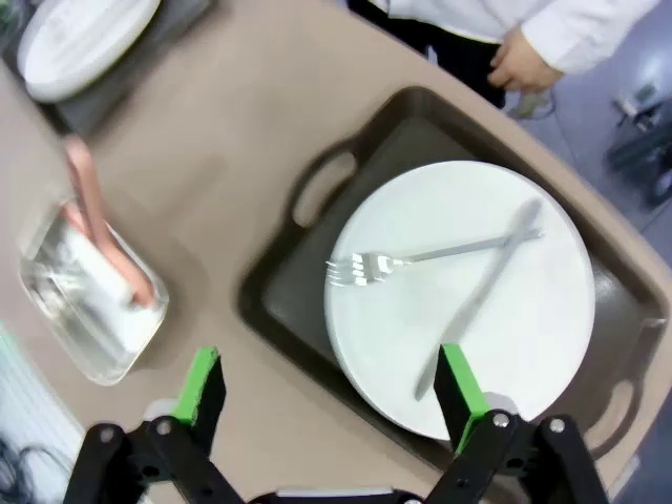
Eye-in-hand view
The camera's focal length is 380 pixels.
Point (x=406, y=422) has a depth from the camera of 32.1 centimetres.
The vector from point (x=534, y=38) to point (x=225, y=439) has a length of 58.2 centimetres.
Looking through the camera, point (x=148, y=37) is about 40.0 centimetres away.
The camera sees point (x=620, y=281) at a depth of 33.8 centimetres.
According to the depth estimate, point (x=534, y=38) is 37.5 centimetres from the camera.
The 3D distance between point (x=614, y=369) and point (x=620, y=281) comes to 9.6 centimetres.
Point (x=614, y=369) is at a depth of 32.5 centimetres.
